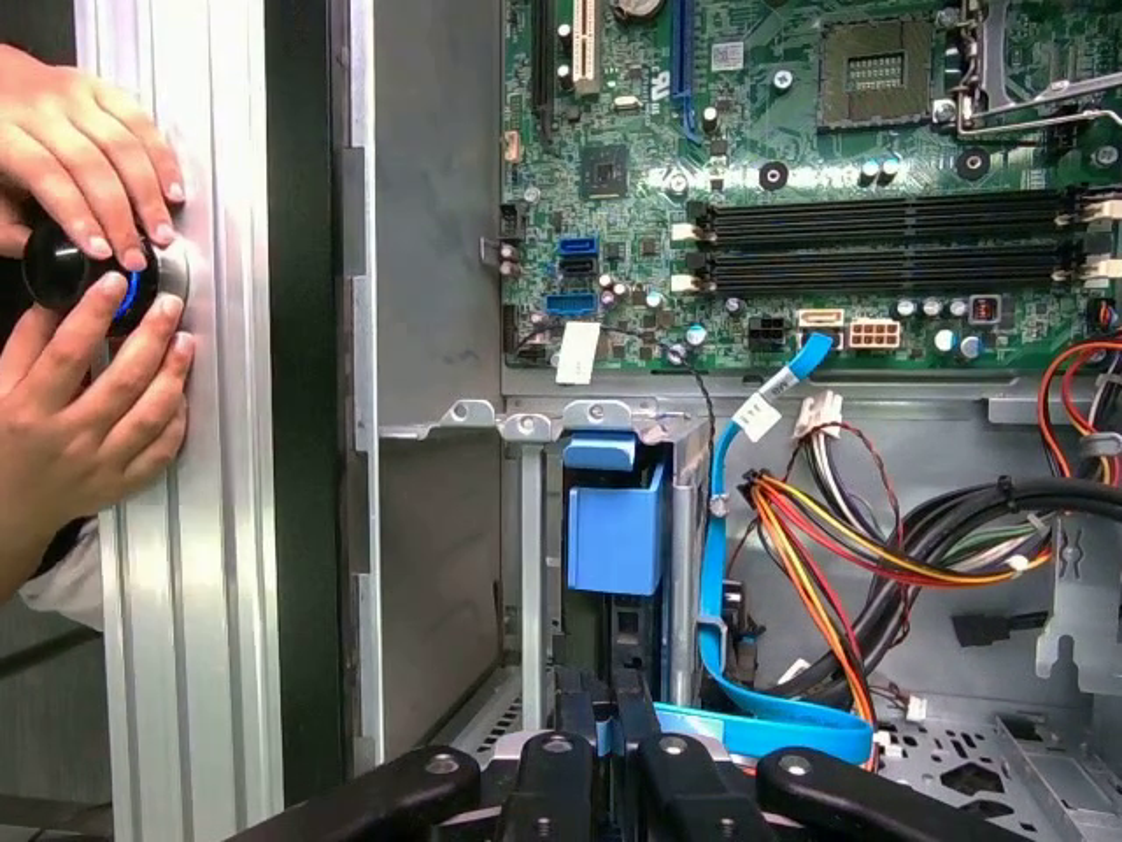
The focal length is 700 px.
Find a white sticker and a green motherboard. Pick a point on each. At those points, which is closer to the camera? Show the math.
White sticker: at (582, 334), depth ≈ 25.8 cm
Green motherboard: at (738, 176), depth ≈ 29.3 cm
Compare the depths: 25.8 < 29.3
Answer: white sticker
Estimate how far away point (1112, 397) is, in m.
0.248
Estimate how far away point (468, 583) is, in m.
0.299
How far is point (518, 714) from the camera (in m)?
0.263
